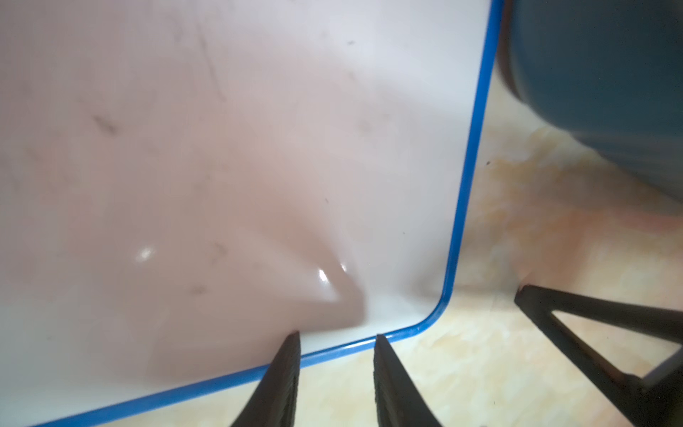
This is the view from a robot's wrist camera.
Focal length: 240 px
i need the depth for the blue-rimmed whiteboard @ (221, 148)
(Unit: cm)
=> 7.1 cm
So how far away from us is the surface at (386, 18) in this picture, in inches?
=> 2.9 in
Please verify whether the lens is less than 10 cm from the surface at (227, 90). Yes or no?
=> Yes
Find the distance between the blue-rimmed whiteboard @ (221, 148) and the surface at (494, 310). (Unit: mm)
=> 160 mm
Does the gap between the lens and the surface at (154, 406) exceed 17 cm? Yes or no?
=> No
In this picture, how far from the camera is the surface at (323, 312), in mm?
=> 101 mm
